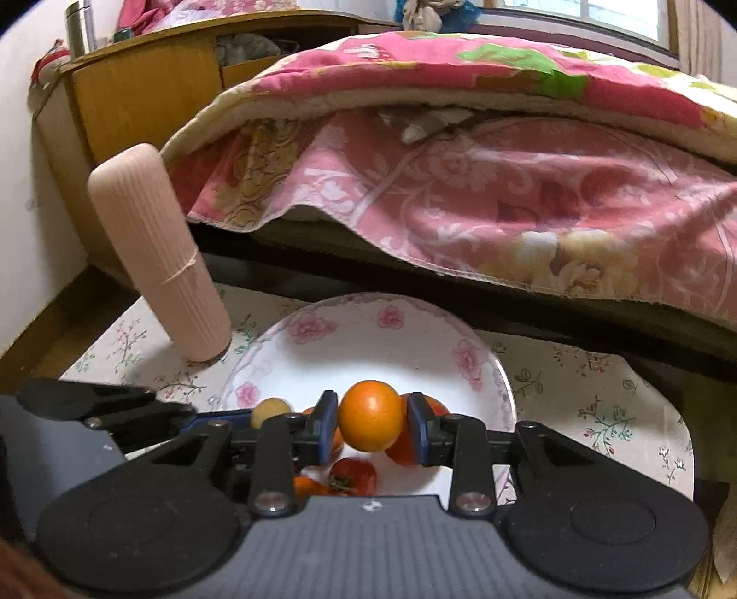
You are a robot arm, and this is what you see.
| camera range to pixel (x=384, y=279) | 0.253 m |
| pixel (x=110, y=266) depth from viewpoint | 0.677 m |
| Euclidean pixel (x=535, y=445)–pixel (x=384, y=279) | 0.191 m |
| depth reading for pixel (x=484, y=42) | 0.177 m |
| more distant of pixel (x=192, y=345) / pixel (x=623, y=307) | pixel (x=192, y=345) |
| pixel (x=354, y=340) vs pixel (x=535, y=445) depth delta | 0.170 m |
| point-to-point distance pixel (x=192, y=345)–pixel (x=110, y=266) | 0.677 m |
